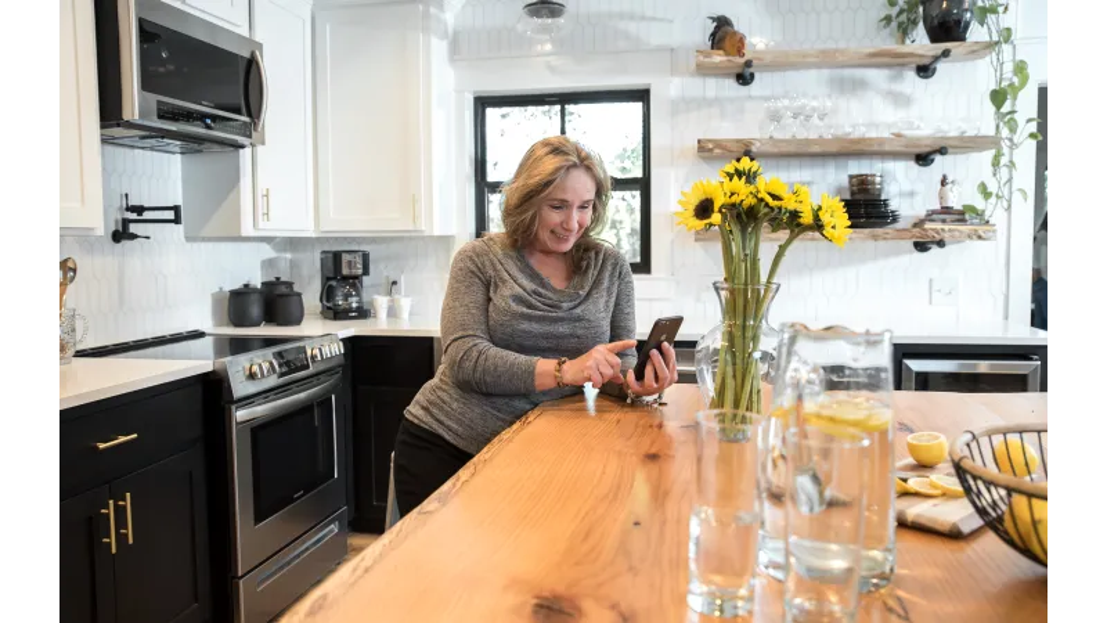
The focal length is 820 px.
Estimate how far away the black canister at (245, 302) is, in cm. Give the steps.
Edges: (246, 283), (246, 327)
Real size: about 19.9 cm
Apparent size = 327 - 283 = 44 px
Distance = focal length * real size / apparent size = 820 * 19.9 / 44 = 370.9 cm
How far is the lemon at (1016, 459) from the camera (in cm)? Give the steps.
Edges: (994, 457), (1038, 457)
Real size: about 4.8 cm
Apparent size = 1038 - 994 = 44 px
Distance = focal length * real size / apparent size = 820 * 4.8 / 44 = 89.5 cm
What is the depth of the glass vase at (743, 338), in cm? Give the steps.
Edges: (743, 285), (729, 409)
Real size: about 19.2 cm
Apparent size = sqrt((743 - 729)^2 + (409 - 285)^2) = 125 px
Distance = focal length * real size / apparent size = 820 * 19.2 / 125 = 126.0 cm
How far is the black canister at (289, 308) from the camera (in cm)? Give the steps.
Edges: (289, 291), (289, 326)
Real size: about 16.1 cm
Apparent size = 326 - 291 = 35 px
Distance = focal length * real size / apparent size = 820 * 16.1 / 35 = 377.2 cm
